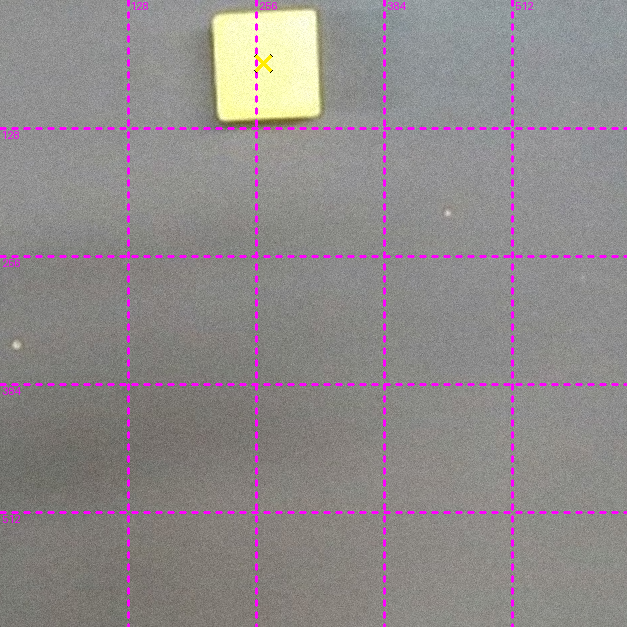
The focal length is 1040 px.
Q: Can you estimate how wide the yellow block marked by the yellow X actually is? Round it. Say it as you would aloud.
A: Five centimetres.
